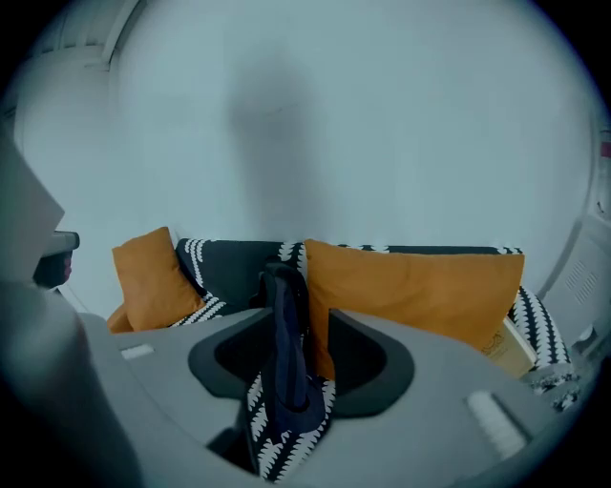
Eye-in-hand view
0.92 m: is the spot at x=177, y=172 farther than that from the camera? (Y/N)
N
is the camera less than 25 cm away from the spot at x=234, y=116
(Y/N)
N
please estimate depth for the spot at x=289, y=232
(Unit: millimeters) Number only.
469
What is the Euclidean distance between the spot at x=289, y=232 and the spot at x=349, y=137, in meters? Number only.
0.319
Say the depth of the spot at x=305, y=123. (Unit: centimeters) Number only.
30.1
